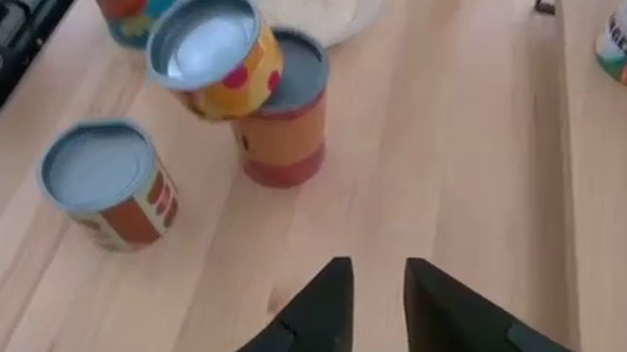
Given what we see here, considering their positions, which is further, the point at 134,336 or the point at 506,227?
the point at 506,227

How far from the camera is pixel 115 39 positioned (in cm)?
39.9

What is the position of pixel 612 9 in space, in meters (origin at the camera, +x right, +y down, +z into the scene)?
(0.226, -0.126, 0.358)

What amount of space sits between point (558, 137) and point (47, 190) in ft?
1.122

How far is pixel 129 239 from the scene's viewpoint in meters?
0.293

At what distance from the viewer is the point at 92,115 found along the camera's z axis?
363mm

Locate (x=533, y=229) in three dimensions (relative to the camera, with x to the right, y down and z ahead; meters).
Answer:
(0.148, 0.036, 0.314)

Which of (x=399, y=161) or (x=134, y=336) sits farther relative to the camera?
(x=399, y=161)

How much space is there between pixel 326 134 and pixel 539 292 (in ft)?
0.586

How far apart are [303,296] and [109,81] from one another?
34.8 centimetres

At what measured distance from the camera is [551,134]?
1.166ft

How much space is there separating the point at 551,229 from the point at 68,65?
0.379 m

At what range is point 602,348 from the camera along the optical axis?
9.01 inches

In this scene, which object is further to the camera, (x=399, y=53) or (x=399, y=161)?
(x=399, y=53)

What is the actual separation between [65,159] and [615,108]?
0.347m

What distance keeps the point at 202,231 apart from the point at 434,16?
0.884 feet

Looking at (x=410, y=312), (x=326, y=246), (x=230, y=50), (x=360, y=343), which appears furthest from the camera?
(x=326, y=246)

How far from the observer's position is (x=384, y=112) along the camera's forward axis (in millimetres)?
365

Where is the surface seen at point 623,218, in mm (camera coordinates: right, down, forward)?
(180, 25, 269)

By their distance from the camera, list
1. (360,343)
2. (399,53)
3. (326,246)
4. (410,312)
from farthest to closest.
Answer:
(399,53)
(326,246)
(360,343)
(410,312)

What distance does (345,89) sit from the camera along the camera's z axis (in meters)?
0.377

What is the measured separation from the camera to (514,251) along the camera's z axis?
30.5 centimetres

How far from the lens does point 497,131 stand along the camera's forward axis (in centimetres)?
35.6
